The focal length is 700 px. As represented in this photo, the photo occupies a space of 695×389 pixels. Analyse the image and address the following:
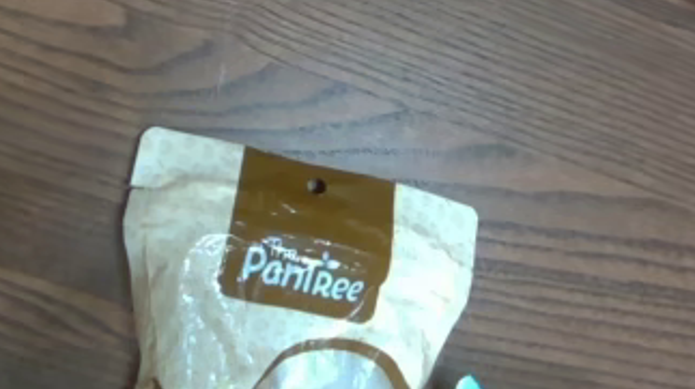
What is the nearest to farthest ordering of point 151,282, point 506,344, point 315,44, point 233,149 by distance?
point 151,282
point 233,149
point 315,44
point 506,344

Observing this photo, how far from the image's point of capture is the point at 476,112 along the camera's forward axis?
335mm

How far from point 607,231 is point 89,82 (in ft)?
0.81

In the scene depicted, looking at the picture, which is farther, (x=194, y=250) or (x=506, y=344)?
(x=506, y=344)

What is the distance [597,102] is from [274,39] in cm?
15.6

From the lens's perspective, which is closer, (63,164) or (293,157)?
(63,164)

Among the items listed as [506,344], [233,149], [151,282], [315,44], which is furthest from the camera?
[506,344]

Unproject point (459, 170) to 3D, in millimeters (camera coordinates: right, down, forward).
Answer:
(49, -11, 332)

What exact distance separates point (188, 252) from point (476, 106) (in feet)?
0.49

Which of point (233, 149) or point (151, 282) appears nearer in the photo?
point (151, 282)

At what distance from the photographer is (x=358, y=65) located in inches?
12.62

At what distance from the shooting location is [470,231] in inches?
12.96

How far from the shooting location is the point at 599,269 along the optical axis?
0.35 m

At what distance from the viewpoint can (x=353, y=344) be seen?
0.966 ft

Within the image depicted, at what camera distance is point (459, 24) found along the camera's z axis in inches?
13.14

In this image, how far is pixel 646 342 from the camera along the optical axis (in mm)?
356

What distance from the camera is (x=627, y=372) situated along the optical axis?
13.89 inches

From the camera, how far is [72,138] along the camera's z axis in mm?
286

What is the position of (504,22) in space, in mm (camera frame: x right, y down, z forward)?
(71, -80, 340)

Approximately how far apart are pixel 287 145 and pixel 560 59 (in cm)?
13.7

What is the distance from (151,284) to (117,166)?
5.7cm

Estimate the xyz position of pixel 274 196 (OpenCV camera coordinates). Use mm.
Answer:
(-31, 1, 290)

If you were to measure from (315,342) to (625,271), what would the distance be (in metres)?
0.16
